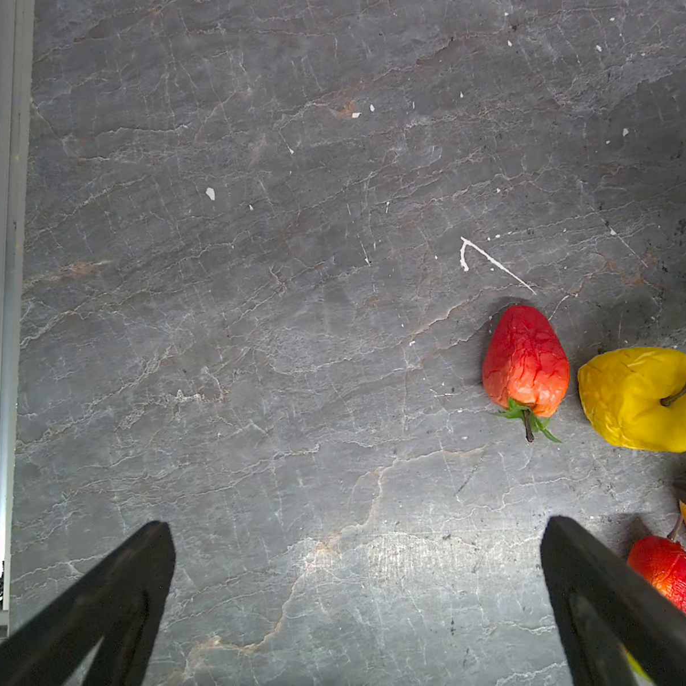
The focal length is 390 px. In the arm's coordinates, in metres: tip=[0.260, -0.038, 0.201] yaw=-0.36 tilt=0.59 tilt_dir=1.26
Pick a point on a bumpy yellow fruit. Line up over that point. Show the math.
Bumpy yellow fruit: at (646, 398)
Where the gripper would land: (363, 439)
Gap right in the picture ≈ 0.169 m
Gap up in the picture ≈ 0.031 m
Picture right, in the arm's axes = (cos(yaw), sin(yaw)) = (cos(-0.36), sin(-0.36)) = (0.936, -0.352)
Picture up, in the arm's axes = (-sin(yaw), cos(yaw)) = (0.352, 0.936)
Move = gap right × picture right + gap up × picture up = 0.169 × (0.936, -0.352) + 0.031 × (0.352, 0.936) = (0.169, -0.030) m
New position = tip + move = (0.260, -0.038) + (0.169, -0.030) = (0.429, -0.068) m
Length of the move = √(0.169² + (-0.030)²) = 0.172 m
Lined up already (within 0.02 m)? 0.172 ≥ 0.02, so no
